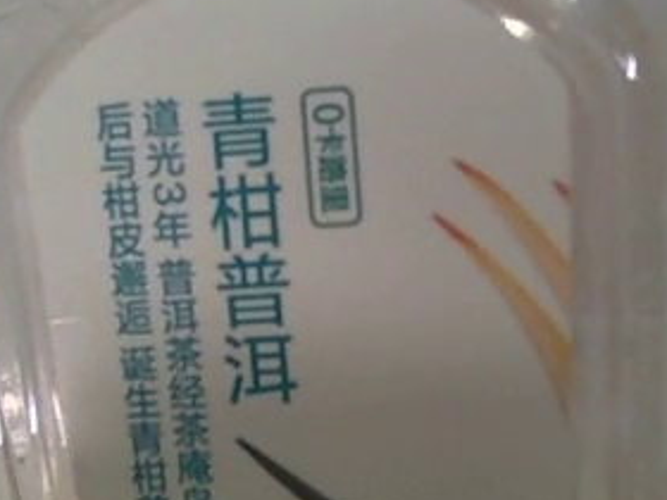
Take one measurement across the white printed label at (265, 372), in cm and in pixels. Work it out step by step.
Real span ~ 3.4 cm
Opposite edges: (56, 375), (563, 369)
Span in pixels = sqrt((563 - 56)**2 + (375 - 369)**2) = 507 px
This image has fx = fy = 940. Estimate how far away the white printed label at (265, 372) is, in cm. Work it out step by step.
Depth = focal length * real span / span in pixels = 940 * 3.4 / 507 = 6.3 cm
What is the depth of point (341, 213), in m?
0.06
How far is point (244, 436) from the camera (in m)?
0.06
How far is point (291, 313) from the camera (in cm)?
6.1
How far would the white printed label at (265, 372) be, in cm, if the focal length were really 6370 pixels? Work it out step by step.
Depth = focal length * real span / span in pixels = 6370 * 3.4 / 507 = 42.7 cm
